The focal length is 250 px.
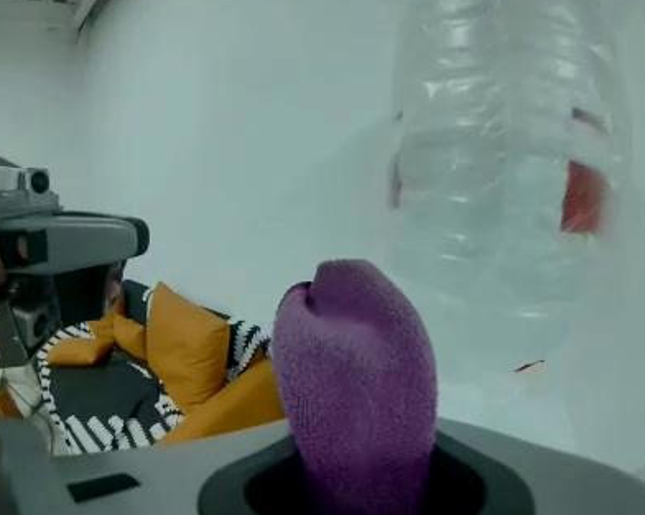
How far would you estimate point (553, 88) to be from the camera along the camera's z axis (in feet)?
0.404

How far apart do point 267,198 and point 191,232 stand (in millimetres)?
414

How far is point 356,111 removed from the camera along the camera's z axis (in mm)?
546

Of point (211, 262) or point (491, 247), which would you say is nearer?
point (491, 247)

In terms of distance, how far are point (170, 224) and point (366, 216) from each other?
33.93 inches

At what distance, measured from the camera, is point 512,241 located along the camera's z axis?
0.530ft

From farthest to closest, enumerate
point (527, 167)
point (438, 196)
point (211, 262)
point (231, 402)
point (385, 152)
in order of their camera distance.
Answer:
point (211, 262) → point (231, 402) → point (385, 152) → point (438, 196) → point (527, 167)

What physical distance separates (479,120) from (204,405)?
0.877 meters

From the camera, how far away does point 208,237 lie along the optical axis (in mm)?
899

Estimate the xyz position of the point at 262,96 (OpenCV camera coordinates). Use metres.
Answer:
(-0.183, -0.454, 0.669)

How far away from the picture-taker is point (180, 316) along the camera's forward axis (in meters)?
0.843

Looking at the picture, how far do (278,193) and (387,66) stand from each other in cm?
41.5

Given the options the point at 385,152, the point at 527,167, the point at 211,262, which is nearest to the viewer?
the point at 527,167

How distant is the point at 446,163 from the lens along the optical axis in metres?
0.201

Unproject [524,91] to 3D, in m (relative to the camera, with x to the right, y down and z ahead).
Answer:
(0.148, -0.140, 0.140)

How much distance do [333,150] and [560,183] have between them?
52.3cm

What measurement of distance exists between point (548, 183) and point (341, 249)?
1.677 feet

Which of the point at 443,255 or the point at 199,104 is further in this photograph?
the point at 199,104

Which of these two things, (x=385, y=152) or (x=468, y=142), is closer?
(x=468, y=142)

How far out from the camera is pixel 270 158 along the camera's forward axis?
69.2 centimetres

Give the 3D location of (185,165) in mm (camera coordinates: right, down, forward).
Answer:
(-513, -343, 893)

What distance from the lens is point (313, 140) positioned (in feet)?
2.018

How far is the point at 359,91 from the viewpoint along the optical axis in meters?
0.532
